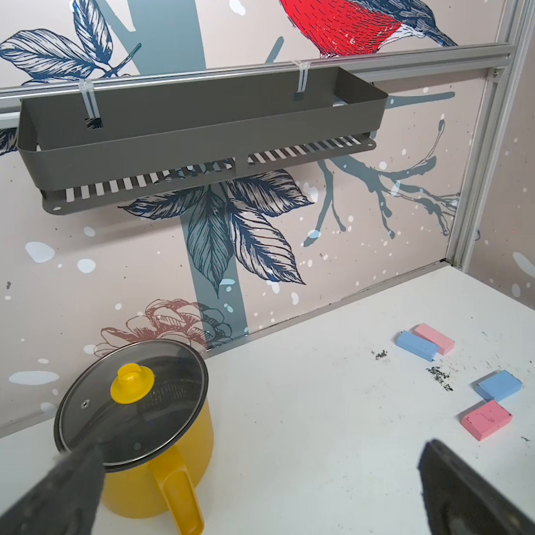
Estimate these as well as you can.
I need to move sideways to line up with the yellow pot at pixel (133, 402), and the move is 5.5 inches to the left.
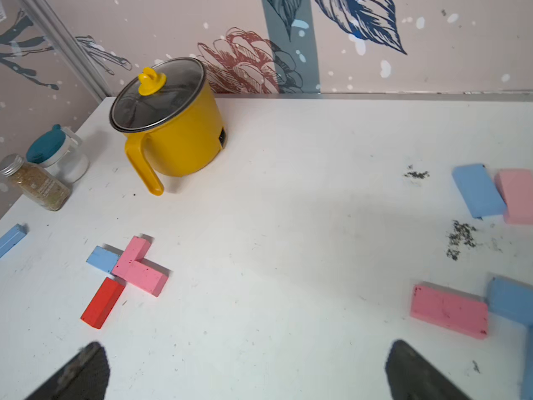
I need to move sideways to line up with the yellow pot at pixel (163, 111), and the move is 4.9 inches to the left.
